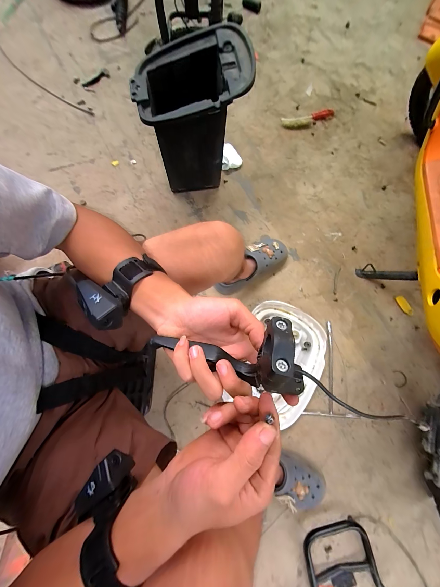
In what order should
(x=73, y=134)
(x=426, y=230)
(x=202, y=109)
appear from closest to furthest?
(x=202, y=109) < (x=426, y=230) < (x=73, y=134)

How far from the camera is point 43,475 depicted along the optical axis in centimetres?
28.0

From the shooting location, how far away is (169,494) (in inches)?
7.09

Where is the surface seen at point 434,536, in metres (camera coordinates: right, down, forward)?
(0.580, 0.656, 0.581)

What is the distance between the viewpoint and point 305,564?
0.555 meters

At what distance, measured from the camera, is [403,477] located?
0.609 m

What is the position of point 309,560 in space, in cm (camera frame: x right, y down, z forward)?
(22.5, 67.0, 54.1)

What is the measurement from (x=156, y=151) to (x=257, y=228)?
47.5 centimetres

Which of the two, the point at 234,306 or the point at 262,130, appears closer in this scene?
the point at 234,306

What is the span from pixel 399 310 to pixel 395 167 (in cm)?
58.1

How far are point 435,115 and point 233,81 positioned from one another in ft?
1.780

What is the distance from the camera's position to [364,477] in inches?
24.05

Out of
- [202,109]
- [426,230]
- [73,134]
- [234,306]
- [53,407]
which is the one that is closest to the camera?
[234,306]

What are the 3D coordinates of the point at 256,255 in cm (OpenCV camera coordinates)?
(11.8, -12.4, 68.9)

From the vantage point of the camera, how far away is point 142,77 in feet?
1.680

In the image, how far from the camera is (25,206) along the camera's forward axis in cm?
23.2

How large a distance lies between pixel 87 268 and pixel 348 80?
1332mm

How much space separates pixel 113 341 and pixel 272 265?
0.529m

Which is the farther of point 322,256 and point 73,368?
point 322,256

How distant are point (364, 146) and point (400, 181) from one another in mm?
200

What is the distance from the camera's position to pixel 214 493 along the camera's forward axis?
0.155 meters

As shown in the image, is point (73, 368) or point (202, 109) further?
point (202, 109)

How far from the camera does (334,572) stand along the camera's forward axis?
0.549 metres
